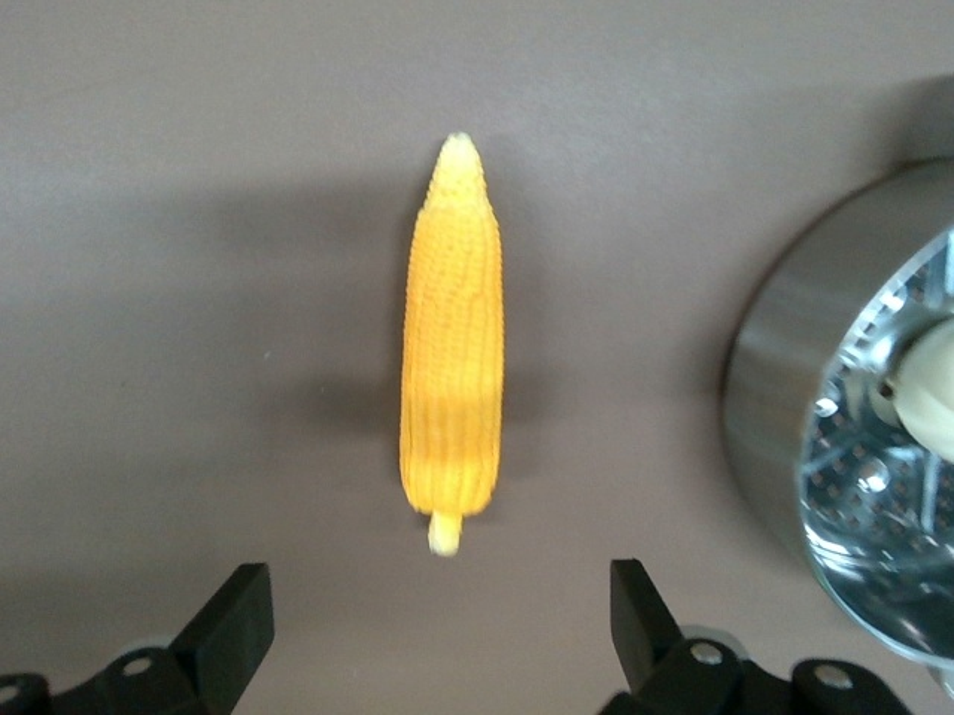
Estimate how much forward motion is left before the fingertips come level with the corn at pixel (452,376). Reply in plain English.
In the pointing direction, the distance still to close between the jaws and the corn at pixel (452,376) is 0.103 metres.
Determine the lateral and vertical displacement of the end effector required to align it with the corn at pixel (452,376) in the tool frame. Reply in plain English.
Aligning the claw with the corn at pixel (452,376) in the end effector's frame takes 0.001 metres to the left and 0.041 metres up.
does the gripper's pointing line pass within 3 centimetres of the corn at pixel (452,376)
nope
